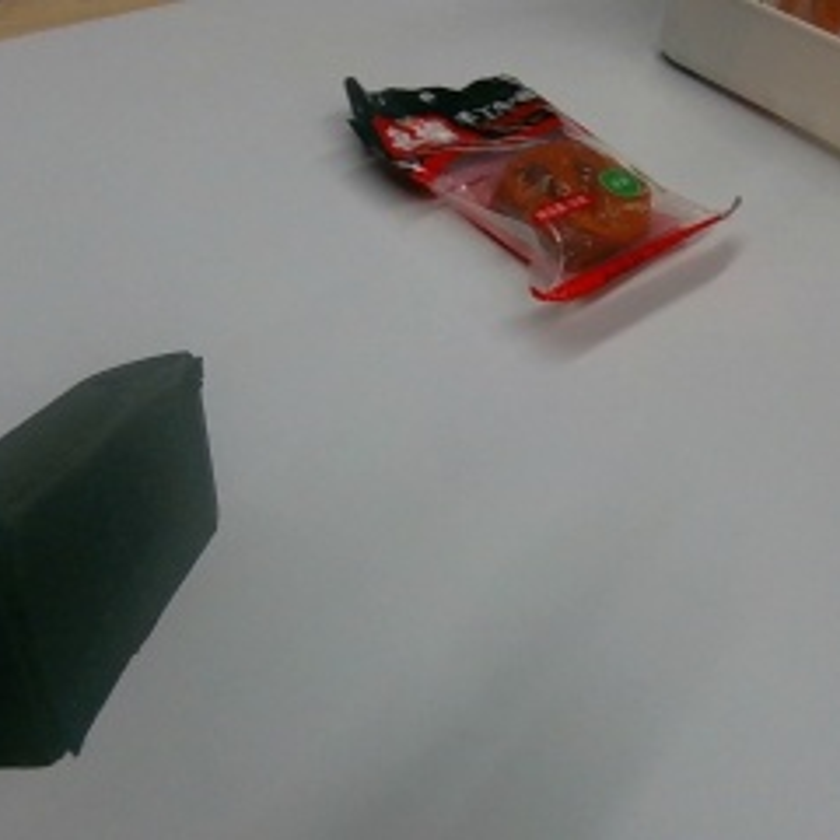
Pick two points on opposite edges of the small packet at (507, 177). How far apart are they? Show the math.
Real size ≈ 14.5 cm
Endpoints: (347, 90), (654, 258)
Size in the image = √((654 − 347)² + (258 − 90)²) = 350 px
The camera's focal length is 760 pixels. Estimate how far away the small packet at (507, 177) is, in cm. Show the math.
Distance from the camera = focal length × real size ÷ size in the image = 760 × 14.5 ÷ 350 = 31.5 cm
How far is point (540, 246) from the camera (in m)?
0.269
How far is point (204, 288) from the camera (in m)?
0.252
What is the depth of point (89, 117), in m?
0.300
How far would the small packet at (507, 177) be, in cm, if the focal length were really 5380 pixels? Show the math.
Distance from the camera = focal length × real size ÷ size in the image = 5380 × 14.5 ÷ 350 = 222.9 cm
